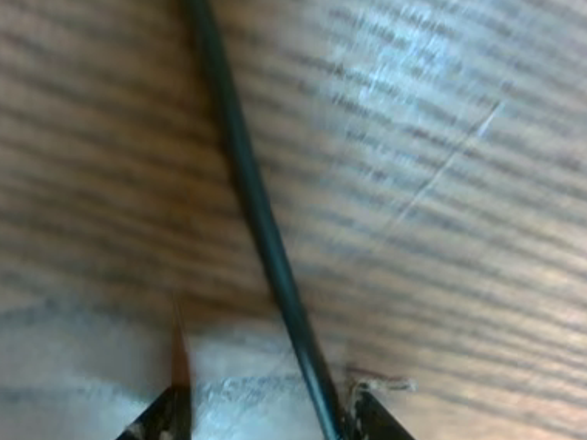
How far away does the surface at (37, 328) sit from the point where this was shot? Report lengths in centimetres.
8.7 cm.
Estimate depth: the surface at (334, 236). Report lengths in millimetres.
88 mm.
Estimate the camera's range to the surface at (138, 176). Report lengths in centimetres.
8.1 cm.
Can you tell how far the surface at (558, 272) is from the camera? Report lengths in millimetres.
95 mm.
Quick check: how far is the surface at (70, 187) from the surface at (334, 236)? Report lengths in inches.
1.8 in.
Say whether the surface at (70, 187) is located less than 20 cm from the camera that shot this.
Yes.
